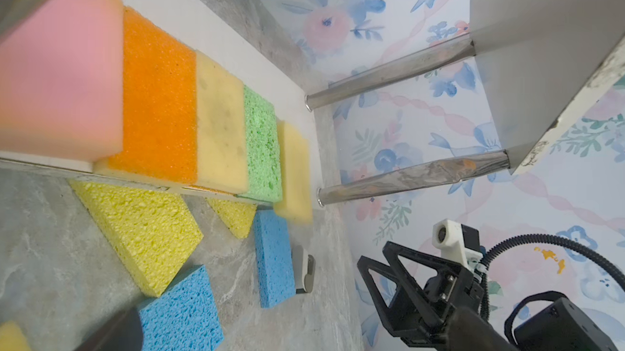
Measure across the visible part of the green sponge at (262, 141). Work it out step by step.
Actual size: about 11.3 cm
Edges: (261, 200), (264, 99)
Apparent size = sqrt((264 - 261)^2 + (200 - 99)^2) = 101 px
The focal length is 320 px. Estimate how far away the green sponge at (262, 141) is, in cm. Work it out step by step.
Depth = focal length * actual size / apparent size = 320 * 11.3 / 101 = 35.8 cm
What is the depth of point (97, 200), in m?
0.250
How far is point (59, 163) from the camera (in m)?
0.182
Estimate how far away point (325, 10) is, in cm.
72.0
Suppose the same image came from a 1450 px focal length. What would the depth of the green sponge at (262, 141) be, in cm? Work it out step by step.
Depth = focal length * actual size / apparent size = 1450 * 11.3 / 101 = 162.2 cm
